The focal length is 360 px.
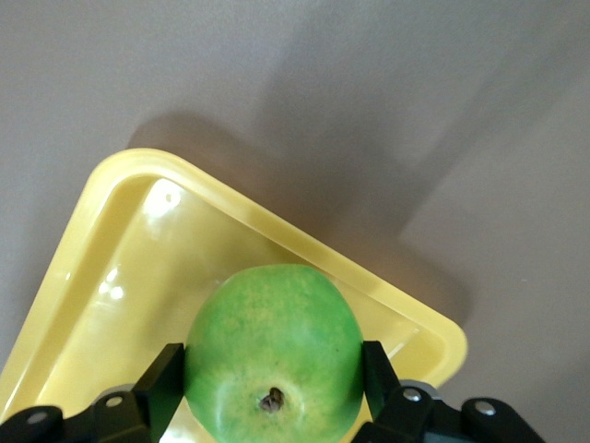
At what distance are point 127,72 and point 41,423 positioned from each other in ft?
0.525

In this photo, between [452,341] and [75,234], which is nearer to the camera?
[75,234]

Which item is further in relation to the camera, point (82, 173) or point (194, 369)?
point (82, 173)

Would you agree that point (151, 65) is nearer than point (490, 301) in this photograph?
Yes

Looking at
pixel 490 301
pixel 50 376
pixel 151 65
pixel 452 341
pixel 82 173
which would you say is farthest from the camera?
pixel 50 376

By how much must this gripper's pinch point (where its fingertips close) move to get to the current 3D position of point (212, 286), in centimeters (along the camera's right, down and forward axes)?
(-4.7, -1.7, 7.8)

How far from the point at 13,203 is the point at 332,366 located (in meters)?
0.215

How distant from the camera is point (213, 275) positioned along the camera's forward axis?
23.7 centimetres

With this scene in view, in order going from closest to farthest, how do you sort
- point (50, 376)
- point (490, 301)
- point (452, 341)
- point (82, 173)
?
point (82, 173) → point (452, 341) → point (490, 301) → point (50, 376)

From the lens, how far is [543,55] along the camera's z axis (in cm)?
18.2

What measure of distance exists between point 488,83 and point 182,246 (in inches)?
7.87

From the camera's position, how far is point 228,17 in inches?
6.82

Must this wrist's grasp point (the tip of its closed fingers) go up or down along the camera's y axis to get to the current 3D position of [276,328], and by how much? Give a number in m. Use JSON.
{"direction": "up", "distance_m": 0.019}

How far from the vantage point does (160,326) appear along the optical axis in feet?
0.850

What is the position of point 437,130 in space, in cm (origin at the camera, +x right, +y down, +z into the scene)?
(7.8, -5.2, 19.9)

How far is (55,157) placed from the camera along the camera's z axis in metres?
0.204

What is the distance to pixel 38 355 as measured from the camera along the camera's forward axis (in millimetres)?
242

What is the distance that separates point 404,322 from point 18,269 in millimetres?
261

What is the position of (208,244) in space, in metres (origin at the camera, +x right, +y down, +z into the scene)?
(-0.056, 0.013, 0.226)

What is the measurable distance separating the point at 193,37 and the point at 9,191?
0.147 meters

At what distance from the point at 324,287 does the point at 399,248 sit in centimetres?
9.1

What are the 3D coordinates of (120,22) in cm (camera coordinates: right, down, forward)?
(-8.7, -9.9, 17.4)

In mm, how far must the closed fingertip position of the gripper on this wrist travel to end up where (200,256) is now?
93

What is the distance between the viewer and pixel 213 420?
0.440ft

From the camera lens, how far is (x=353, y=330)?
0.155 metres

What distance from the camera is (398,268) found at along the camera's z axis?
0.240 m

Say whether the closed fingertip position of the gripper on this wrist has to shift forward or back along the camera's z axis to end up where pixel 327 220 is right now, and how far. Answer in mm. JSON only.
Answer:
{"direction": "forward", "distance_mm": 60}
